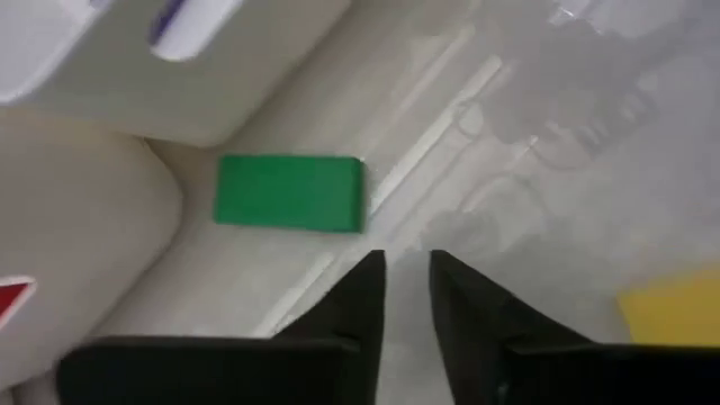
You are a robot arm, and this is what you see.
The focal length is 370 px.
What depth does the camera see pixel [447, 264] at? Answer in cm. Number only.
9.3
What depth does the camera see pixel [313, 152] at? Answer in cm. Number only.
15.8
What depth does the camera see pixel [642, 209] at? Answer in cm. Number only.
12.6
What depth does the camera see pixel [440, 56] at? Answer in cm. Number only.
14.9
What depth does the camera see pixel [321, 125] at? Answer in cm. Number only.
15.8
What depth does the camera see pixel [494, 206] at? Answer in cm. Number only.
13.8
